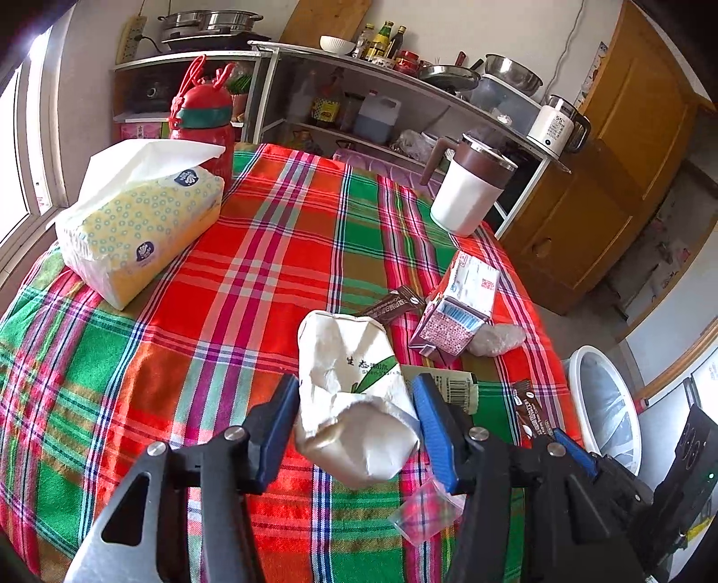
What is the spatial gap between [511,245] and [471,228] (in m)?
0.992

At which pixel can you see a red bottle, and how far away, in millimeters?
(204, 117), 188 millimeters

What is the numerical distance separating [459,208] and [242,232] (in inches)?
10.91

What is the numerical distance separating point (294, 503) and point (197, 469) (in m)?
0.081

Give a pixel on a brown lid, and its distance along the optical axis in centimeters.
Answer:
[482,163], 29.1 centimeters

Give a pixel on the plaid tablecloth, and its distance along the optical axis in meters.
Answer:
(269, 251), 0.230 meters

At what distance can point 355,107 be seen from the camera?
0.926m

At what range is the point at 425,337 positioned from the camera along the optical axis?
0.194 meters

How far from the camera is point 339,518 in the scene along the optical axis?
0.118m

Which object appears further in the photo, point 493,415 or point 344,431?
point 493,415

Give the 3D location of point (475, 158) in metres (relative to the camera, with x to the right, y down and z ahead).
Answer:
(0.154, -0.192, 0.293)

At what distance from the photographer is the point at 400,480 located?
14.3 cm

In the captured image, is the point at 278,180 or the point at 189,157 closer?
the point at 189,157

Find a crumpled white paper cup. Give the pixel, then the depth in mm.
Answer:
(355,395), 97 mm

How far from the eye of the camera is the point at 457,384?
0.178 m

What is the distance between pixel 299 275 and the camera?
8.81 inches

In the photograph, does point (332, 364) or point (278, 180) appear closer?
point (332, 364)

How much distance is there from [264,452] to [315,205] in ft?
0.931

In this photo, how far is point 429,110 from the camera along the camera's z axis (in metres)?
1.006

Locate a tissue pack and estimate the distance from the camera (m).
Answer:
[139,220], 0.145 m

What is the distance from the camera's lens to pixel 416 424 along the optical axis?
0.095 m

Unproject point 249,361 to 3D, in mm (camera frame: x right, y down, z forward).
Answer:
(-66, 33, 164)
